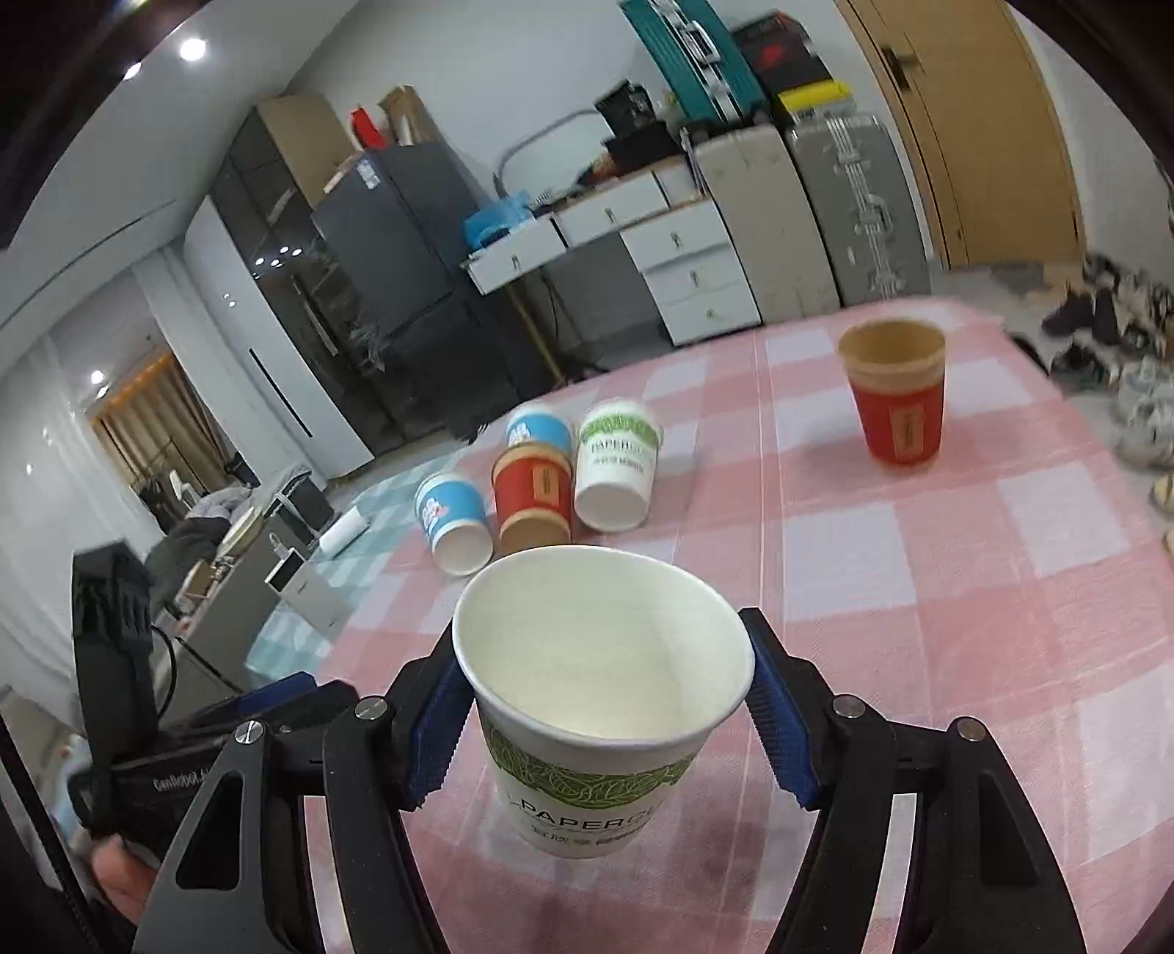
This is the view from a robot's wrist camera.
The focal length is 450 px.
**Question:** Estimate the white green-print cup at column 621, row 439's real width, not how big it looks in the image.
**Answer:** 60 mm.

**Question:** What's your best estimate of how long the white green-print cup at column 621, row 439 is?
**Answer:** 107 mm.

